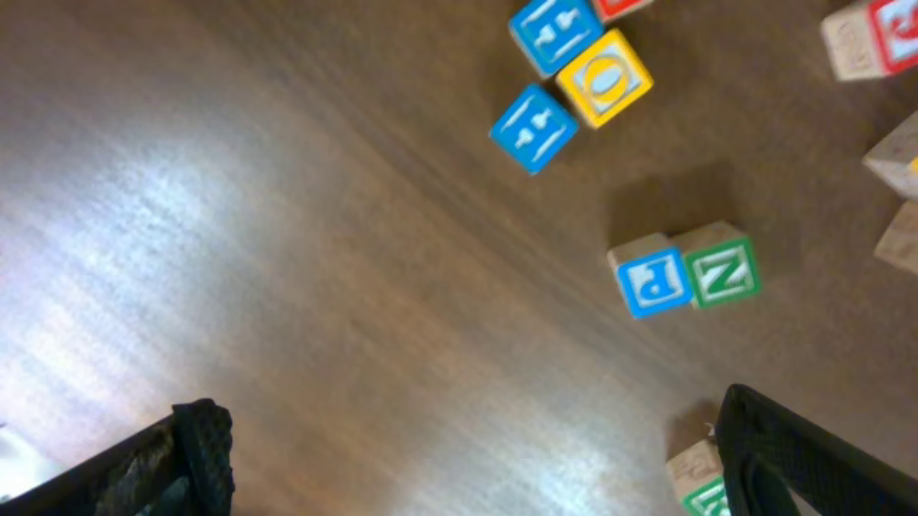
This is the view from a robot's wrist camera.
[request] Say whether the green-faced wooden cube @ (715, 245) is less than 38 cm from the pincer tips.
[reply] yes
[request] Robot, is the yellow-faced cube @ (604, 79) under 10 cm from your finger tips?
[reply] no
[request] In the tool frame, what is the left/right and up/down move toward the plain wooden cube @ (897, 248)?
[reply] right: 21.3 cm, down: 2.2 cm
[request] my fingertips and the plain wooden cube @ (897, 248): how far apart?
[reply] 25.3 cm
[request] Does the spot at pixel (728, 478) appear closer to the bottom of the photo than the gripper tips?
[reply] yes
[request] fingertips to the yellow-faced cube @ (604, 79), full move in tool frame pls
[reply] right: 6.4 cm, up: 5.3 cm, forward: 14.8 cm
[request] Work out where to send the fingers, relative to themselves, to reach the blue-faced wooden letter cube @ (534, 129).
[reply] right: 3.5 cm, up: 3.1 cm, forward: 14.9 cm
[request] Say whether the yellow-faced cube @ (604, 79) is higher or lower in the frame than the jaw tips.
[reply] higher
